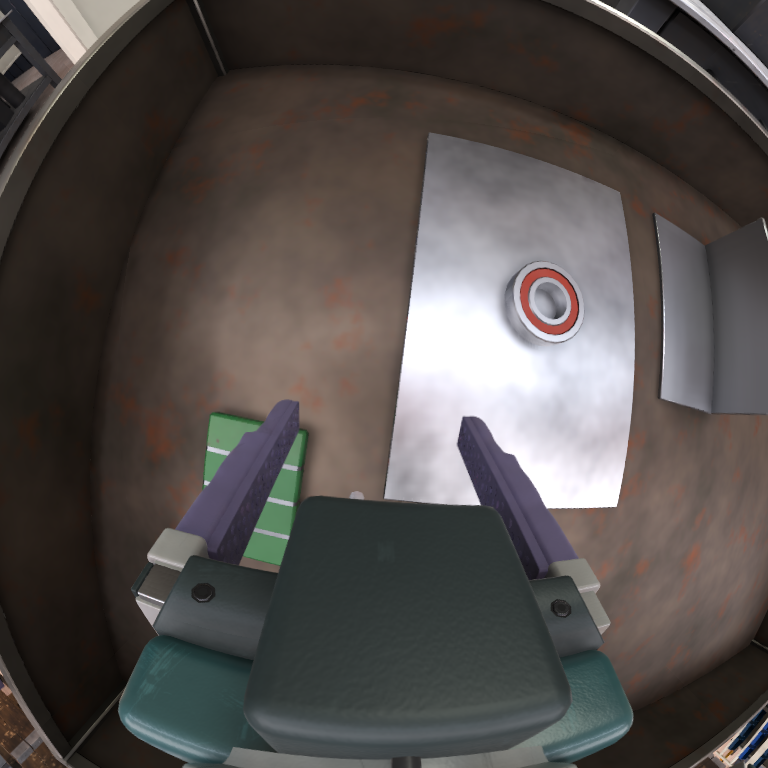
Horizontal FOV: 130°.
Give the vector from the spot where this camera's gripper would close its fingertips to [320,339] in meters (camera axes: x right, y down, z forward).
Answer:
(-0.042, -0.051, 0.062)

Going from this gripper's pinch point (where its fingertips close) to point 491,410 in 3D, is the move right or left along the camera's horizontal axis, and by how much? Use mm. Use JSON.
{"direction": "right", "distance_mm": 76}

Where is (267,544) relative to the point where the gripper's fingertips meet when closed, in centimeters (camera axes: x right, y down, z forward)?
(-7.8, 9.1, 3.9)

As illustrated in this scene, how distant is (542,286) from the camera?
0.23m

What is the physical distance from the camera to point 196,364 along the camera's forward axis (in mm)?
225

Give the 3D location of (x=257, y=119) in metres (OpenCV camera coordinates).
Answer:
(-0.120, -0.251, 0.237)

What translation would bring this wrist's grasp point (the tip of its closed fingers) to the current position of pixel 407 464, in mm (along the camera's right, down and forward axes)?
(18, 34, 55)

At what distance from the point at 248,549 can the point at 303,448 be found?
0.09 meters

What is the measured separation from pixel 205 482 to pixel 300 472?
7.1 centimetres

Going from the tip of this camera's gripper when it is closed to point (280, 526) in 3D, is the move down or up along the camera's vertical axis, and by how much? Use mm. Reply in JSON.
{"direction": "down", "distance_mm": 76}

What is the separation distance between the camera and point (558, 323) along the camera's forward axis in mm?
215

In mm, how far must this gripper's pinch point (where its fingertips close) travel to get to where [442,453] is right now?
75

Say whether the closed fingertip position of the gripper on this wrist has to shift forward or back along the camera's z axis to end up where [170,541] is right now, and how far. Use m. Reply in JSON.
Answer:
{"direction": "back", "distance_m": 0.104}

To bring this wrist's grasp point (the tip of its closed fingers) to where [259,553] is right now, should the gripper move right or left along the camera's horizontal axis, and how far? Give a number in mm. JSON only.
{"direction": "left", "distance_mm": 85}

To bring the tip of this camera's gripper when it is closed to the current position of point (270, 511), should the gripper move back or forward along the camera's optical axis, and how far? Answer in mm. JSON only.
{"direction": "forward", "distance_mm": 41}

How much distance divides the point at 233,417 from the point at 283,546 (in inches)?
3.73

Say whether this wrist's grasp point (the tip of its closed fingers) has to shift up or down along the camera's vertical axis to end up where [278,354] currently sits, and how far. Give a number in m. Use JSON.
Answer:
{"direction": "up", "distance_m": 0.040}

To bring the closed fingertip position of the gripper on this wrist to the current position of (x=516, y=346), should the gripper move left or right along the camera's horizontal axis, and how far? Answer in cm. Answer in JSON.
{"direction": "right", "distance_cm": 9.7}

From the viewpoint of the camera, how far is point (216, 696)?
0.03 metres

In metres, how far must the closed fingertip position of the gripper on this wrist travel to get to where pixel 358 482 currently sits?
0.08
